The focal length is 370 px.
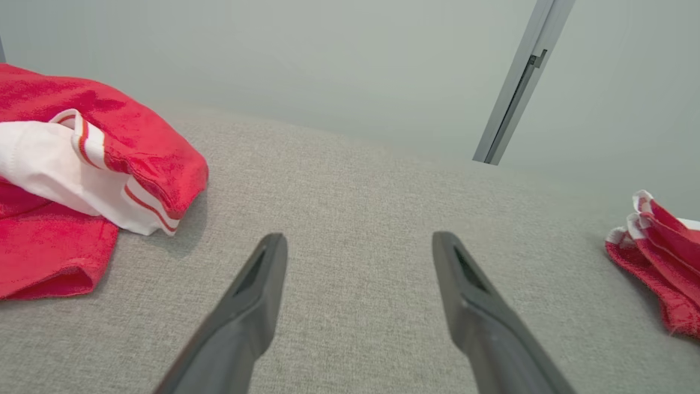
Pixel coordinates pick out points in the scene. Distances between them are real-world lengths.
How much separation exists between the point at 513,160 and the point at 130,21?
678 mm

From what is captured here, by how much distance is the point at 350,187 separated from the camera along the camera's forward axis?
313 mm

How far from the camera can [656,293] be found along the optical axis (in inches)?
10.44

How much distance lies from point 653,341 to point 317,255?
235 mm

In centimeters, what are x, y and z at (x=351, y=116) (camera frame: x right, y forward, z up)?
(0.2, 63.2, 13.8)

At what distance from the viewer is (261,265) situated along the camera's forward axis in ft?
0.301

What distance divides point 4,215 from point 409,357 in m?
0.255

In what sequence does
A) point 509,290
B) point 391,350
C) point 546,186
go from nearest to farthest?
point 391,350, point 509,290, point 546,186

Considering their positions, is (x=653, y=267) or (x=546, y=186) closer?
(x=653, y=267)

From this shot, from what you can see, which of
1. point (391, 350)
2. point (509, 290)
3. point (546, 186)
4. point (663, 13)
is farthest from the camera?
point (663, 13)

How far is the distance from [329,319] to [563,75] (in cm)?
60.3

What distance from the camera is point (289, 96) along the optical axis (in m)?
0.615

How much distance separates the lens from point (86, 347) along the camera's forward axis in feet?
0.567

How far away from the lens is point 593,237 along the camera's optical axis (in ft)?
1.059

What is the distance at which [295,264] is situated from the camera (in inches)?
9.16

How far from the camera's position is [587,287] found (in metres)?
0.265

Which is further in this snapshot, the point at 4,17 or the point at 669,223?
the point at 4,17

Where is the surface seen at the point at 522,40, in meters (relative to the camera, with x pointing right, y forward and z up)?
(0.274, 0.563, 0.250)

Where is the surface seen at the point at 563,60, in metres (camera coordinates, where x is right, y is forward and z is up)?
(0.354, 0.581, 0.226)

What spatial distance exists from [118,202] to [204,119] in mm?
171

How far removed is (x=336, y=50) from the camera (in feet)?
1.884
